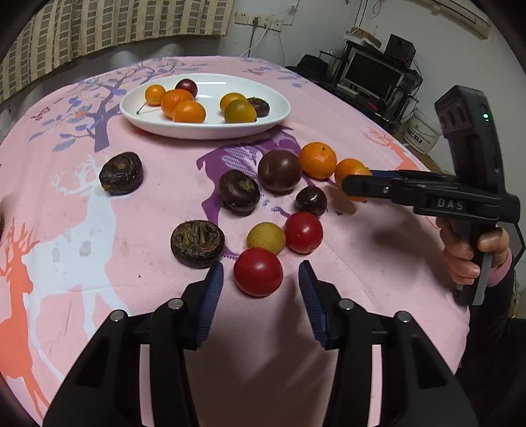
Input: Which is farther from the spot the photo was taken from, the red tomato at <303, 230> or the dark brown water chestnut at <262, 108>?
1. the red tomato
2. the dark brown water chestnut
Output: 2. the dark brown water chestnut
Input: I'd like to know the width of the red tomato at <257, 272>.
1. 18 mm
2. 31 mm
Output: 2. 31 mm
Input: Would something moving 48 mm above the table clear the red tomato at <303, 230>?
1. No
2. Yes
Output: 2. Yes
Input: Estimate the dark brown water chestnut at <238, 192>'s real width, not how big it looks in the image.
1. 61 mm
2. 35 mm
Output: 2. 35 mm
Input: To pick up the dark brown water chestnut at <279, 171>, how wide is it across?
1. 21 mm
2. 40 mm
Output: 2. 40 mm
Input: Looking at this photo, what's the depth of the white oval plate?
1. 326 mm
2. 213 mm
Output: 1. 326 mm
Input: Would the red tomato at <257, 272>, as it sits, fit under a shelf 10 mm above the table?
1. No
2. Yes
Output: 1. No
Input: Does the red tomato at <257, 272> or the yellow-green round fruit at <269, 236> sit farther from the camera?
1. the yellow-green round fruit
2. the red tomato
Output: 1. the yellow-green round fruit
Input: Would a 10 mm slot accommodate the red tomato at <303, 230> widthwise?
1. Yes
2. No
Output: 2. No
